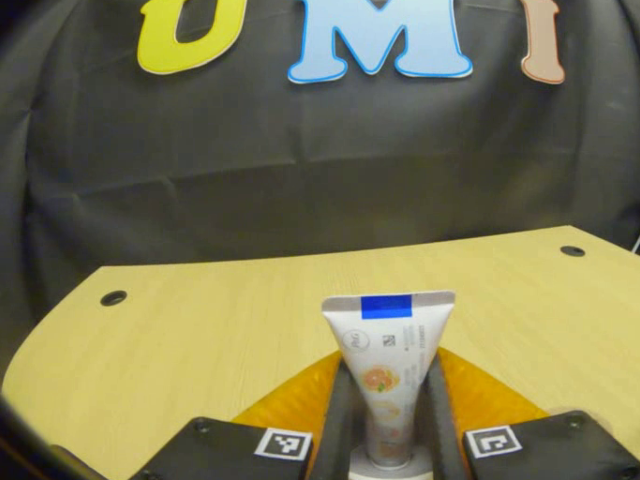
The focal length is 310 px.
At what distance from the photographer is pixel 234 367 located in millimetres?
285

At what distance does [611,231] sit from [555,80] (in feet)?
1.496

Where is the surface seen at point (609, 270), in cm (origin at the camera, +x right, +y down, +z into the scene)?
(51.2, 7.1, 35.0)

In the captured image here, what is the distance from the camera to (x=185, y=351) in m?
0.310

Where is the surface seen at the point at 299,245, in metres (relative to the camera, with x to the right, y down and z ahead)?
(-0.041, 0.011, 0.584)

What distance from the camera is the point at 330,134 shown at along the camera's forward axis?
51.5 cm

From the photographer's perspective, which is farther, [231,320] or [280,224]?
[280,224]

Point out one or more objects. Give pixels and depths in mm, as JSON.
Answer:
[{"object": "white toothpaste tube", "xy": [388, 352], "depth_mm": 104}, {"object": "light wooden desktop", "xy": [210, 333], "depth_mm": 345}]

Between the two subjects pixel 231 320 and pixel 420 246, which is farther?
pixel 420 246

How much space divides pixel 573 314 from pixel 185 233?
2.260 feet

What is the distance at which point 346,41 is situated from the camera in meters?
0.441

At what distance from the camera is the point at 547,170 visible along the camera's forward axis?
52.0 centimetres

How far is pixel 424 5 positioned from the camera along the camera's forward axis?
39.0 cm

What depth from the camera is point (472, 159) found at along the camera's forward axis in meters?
0.524

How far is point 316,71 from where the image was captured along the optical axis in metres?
0.468

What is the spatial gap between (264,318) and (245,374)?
10.8 cm

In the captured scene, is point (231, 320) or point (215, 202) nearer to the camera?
point (231, 320)

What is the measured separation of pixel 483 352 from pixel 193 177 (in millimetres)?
571
